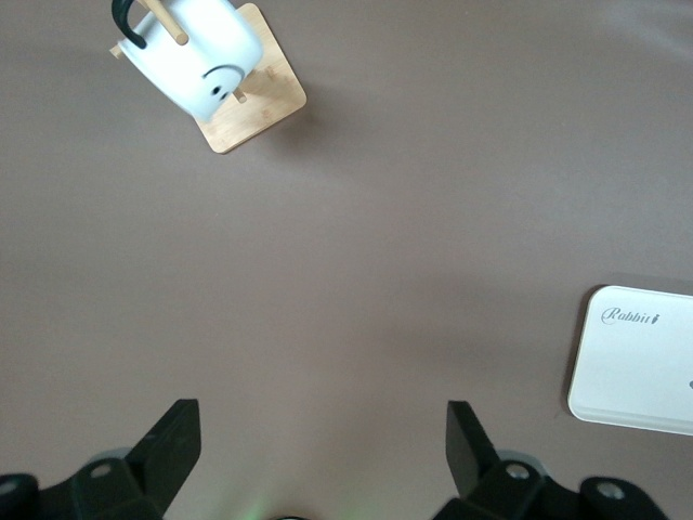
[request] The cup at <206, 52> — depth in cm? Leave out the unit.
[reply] 33.0
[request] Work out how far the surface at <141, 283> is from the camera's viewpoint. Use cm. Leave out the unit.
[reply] 65.7
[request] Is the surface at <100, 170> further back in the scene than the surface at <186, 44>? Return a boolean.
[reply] True
